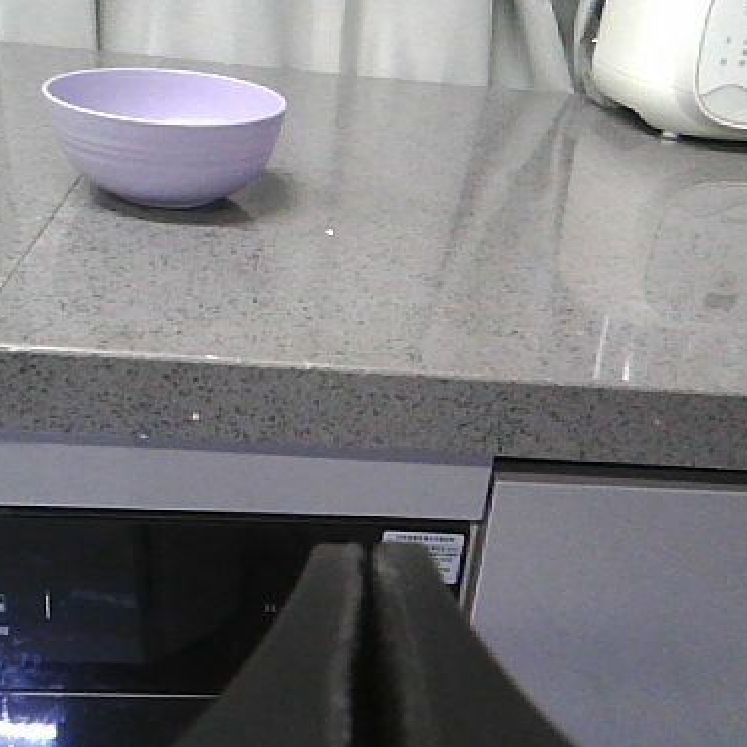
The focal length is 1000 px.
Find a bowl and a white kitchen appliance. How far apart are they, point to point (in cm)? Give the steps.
Bowl: at (161, 137), depth ≈ 51.5 cm
White kitchen appliance: at (741, 23), depth ≈ 78.1 cm
Gap across the image ≈ 42.0 cm
Depth gap = 78.1 − 51.5 = 26.6 cm
Straight-line distance = √(gap across the image² + depth gap²) = √(42.0² + 26.6²) = 49.7 cm
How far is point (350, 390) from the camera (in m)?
0.42
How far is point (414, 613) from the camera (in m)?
0.10
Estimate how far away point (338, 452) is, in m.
0.45
